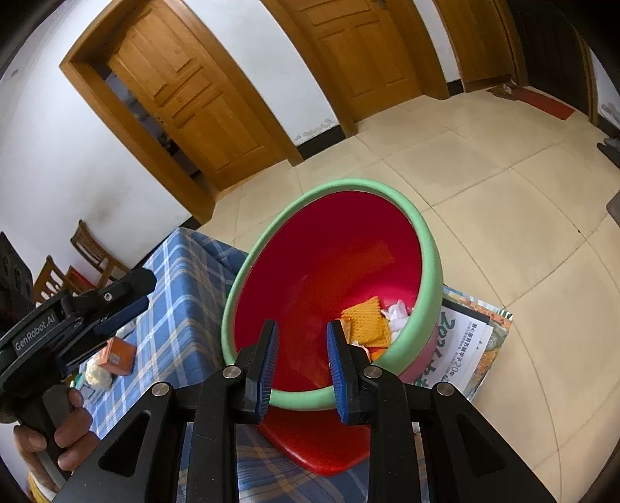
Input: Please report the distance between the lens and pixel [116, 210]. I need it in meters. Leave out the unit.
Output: 1.558
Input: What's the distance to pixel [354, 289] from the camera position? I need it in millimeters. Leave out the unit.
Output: 427
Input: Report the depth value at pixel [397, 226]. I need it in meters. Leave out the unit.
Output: 0.250
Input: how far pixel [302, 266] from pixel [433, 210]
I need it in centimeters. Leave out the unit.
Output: 72.4
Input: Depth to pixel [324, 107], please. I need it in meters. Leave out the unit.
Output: 1.358
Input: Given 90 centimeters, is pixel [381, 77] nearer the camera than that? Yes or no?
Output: No
